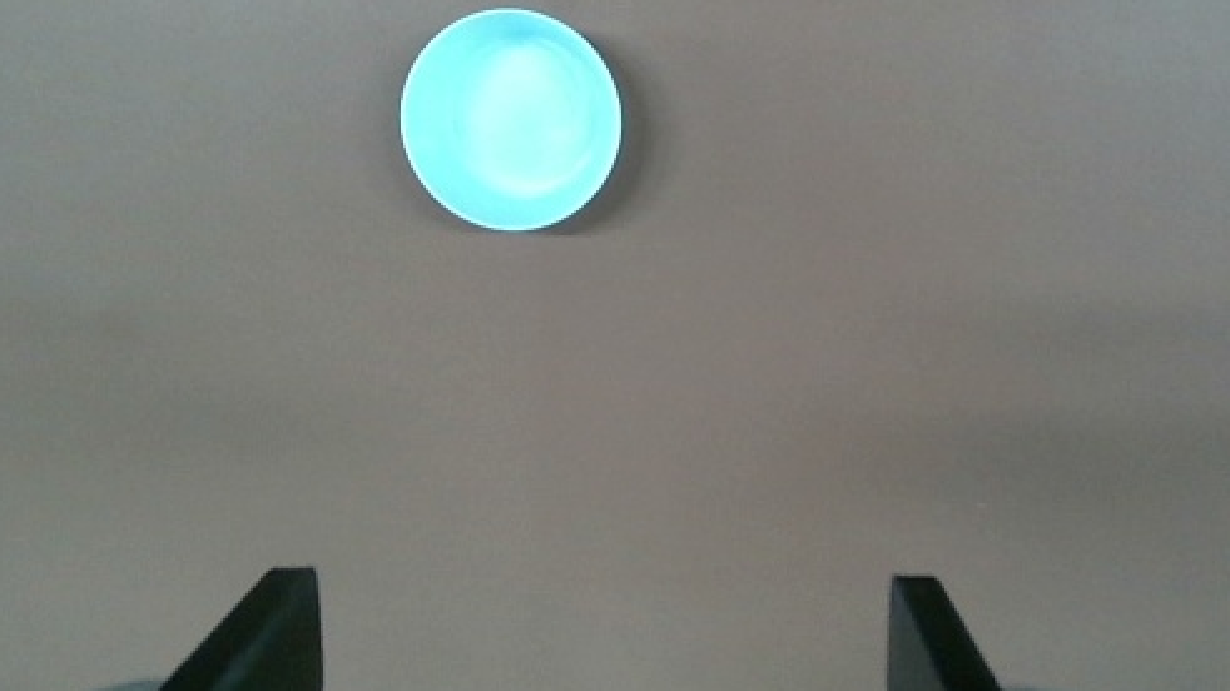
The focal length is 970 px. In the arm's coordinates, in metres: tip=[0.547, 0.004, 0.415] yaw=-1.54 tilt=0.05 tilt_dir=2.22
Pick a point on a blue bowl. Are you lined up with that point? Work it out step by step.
Blue bowl: pixel (512, 118)
Where the gripper would land: (682, 242)
Offset right in the image ≈ -0.098 m
Offset up in the image ≈ 0.074 m
Image right, in the arm's axes = (cos(yaw), sin(yaw)) = (cos(-1.54), sin(-1.54)) = (0.031, -1.000)
Image up, in the arm's axes = (-sin(yaw), cos(yaw)) = (1.000, 0.031)
Move = offset right × image right + offset up × image up = -0.098 × (0.031, -1.000) + 0.074 × (1.000, 0.031) = (0.071, 0.100) m
New position = tip + move = (0.547, 0.004) + (0.071, 0.100) = (0.618, 0.104) m
Length of the move = √(0.071² + 0.100²) = 0.123 m
Lined up (within 0.02 m)? 0.123 ≥ 0.02, so no
